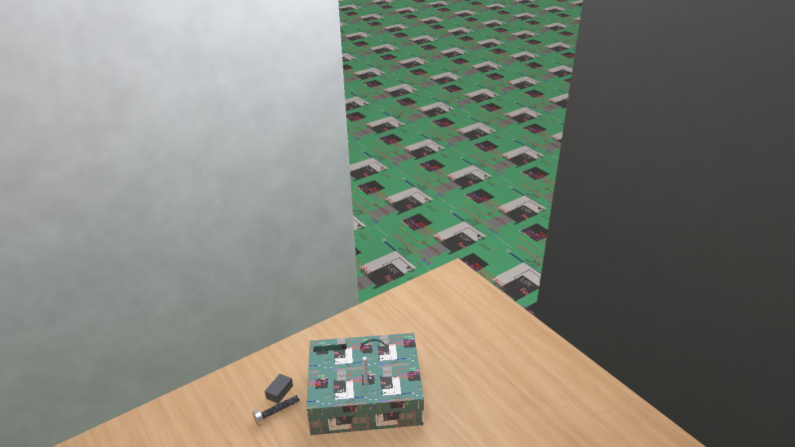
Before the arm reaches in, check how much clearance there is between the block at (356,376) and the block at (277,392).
0.025 metres

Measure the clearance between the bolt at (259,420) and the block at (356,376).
0.013 metres

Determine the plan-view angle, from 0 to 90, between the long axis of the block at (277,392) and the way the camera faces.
27°

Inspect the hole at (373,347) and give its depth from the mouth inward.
0.004 metres

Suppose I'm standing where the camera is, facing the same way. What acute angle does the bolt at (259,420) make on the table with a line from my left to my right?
33°

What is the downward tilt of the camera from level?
34°

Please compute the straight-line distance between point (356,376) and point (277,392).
0.105 metres

